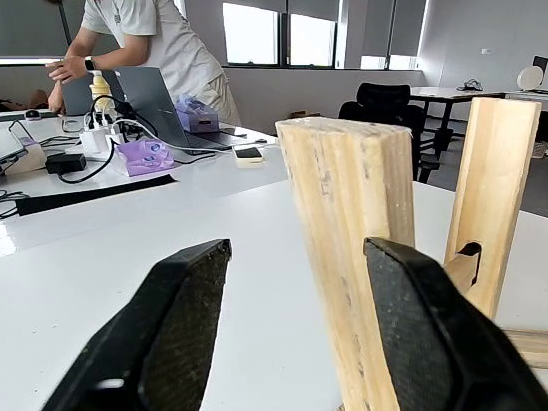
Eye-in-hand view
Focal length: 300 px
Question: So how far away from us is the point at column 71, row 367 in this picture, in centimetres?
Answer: about 5.4 centimetres

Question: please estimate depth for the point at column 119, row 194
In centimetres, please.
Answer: about 67.9 centimetres

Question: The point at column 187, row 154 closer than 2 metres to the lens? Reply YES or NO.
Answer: YES

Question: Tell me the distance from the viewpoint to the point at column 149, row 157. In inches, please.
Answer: about 30.7 inches

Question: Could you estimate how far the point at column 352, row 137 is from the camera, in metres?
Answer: about 0.097 metres

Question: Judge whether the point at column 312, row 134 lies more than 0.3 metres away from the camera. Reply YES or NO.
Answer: NO

